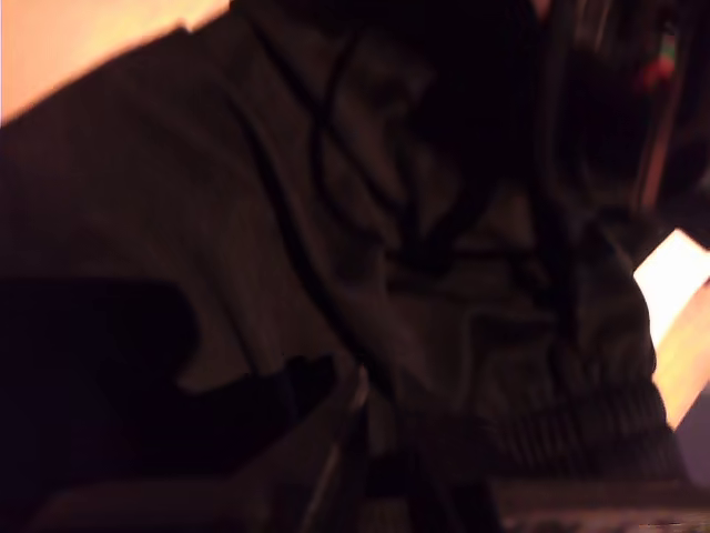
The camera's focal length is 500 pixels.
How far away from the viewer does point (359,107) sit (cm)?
19.3 cm
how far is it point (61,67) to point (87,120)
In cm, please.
1.9 cm
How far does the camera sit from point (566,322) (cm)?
20.3 cm
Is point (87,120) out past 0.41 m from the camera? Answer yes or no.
no
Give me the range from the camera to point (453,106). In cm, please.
19.9 cm
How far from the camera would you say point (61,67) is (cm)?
16.6 cm
